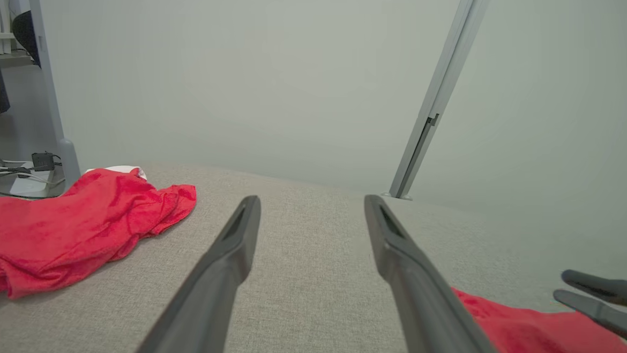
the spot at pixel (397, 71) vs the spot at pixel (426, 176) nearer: spot at pixel (397, 71)
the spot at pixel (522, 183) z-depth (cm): 79.8
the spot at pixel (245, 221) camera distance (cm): 8.6
